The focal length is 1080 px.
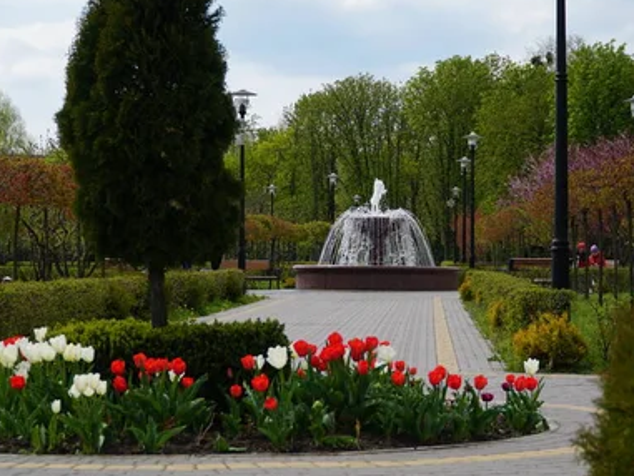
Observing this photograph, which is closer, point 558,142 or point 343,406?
point 343,406

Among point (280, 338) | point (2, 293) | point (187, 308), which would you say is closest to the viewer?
point (280, 338)

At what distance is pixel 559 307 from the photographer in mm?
14541

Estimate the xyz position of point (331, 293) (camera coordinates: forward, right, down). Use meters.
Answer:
(38.15, 0.53, 1.97)

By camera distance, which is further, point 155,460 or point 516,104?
point 516,104

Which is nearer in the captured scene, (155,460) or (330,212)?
(155,460)

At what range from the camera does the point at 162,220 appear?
910cm

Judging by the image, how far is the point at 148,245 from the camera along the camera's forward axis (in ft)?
29.8

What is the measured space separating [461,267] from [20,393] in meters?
42.4

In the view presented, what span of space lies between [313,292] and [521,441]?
1252 inches

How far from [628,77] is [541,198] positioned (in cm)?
2062

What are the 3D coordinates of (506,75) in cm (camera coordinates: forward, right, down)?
(6691, 1177, -1007)

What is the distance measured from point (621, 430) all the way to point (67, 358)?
517 cm

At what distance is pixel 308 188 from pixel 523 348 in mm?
62007

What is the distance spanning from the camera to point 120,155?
9051mm

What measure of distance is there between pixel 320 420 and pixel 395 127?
65.1 m

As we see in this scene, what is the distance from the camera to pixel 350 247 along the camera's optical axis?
47310 mm

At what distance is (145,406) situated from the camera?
788 cm

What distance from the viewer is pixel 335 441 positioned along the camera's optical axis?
7768 millimetres

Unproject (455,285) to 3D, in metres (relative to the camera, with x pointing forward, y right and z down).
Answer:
(43.71, 5.60, 1.92)

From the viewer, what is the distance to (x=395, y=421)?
26.5ft

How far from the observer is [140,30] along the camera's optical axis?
9.11 metres

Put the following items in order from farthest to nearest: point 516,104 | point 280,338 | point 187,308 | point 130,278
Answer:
point 516,104
point 187,308
point 130,278
point 280,338
